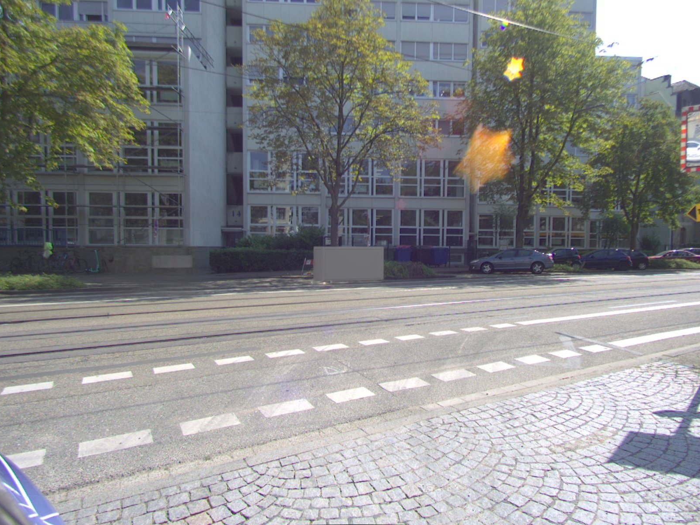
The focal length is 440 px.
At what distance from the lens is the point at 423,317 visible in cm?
861

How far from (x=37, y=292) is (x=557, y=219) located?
43.1 metres

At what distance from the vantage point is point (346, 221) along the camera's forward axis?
32.9 meters

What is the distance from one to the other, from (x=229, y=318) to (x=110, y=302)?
13.3 feet

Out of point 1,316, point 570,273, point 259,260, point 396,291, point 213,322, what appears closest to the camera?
point 213,322

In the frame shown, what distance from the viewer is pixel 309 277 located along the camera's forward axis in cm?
2011

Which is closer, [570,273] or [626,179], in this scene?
[570,273]

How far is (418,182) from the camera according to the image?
3304cm

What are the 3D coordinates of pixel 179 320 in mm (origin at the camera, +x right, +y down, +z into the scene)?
(-3103, 1019, 8045)

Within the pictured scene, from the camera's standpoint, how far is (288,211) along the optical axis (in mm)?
36420

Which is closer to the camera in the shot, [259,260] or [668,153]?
[259,260]

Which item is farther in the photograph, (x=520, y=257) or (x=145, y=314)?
(x=520, y=257)

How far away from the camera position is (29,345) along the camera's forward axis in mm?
5993

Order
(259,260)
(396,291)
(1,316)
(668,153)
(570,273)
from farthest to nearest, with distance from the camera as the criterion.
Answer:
1. (668,153)
2. (570,273)
3. (259,260)
4. (396,291)
5. (1,316)

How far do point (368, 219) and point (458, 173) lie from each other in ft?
28.3

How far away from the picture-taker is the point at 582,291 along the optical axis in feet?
46.2

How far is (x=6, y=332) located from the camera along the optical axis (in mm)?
6826

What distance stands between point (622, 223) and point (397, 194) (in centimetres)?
2256

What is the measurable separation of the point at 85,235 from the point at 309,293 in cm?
1712

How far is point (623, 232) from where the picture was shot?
40.4 metres

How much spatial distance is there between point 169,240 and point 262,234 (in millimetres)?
8208

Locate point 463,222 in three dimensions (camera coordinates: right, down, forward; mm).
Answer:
(8719, -2964, 33245)

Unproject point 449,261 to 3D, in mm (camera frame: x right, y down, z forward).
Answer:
(7764, -53, 33754)
